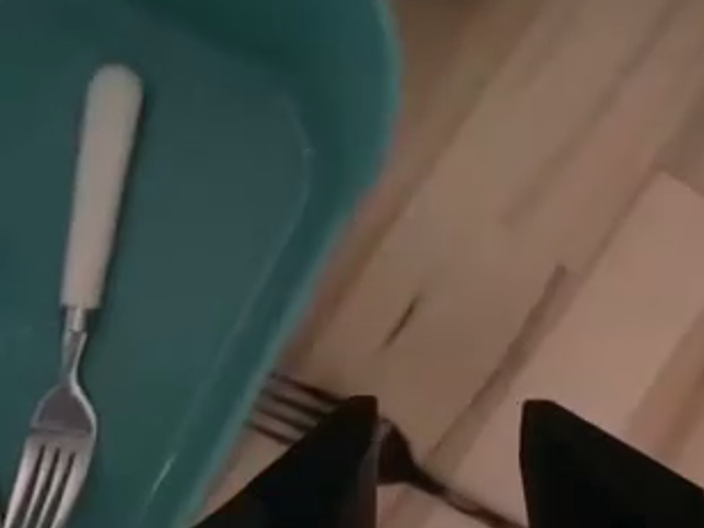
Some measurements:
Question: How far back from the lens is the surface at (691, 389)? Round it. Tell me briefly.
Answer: Estimated at 10 inches.

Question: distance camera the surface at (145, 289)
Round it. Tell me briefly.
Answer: Maybe 11 inches.

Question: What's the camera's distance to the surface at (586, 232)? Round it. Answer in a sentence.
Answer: I'd estimate 11 inches.

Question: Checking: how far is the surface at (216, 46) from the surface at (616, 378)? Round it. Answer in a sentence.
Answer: The distance is about 7 inches.

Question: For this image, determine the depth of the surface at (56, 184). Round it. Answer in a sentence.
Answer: The camera is 11 inches from the surface at (56, 184).

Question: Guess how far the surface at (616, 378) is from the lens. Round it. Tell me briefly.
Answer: Depth: 11 inches.

